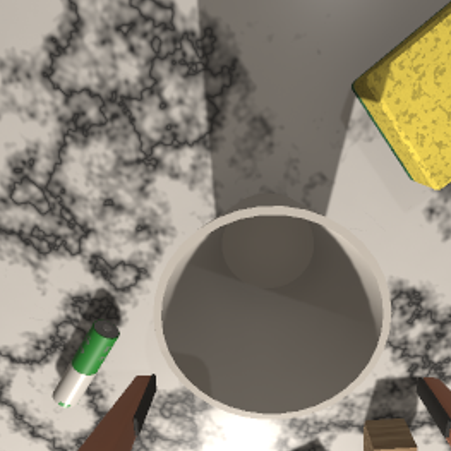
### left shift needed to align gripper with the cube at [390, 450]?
No

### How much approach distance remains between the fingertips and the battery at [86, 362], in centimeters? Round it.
13 cm

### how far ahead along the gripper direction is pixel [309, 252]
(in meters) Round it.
0.14 m

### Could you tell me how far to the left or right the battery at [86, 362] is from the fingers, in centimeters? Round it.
Left 12 cm

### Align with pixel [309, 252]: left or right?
Right

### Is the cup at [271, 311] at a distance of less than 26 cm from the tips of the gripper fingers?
Yes

